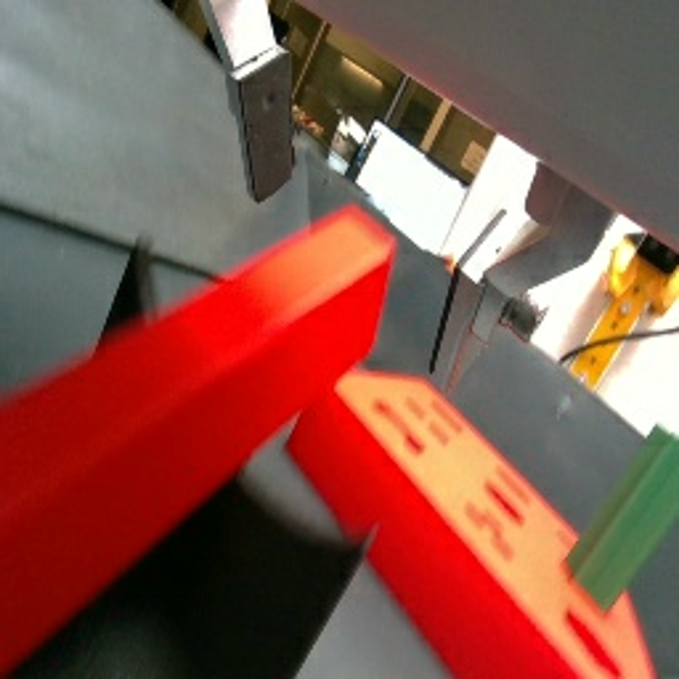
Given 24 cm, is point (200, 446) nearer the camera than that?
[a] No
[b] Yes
b
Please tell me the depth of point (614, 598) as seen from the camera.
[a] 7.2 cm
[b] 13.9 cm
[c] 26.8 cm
c
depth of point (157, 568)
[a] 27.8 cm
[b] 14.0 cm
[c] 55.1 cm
b
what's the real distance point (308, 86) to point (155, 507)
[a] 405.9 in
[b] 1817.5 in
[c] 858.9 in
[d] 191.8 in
d
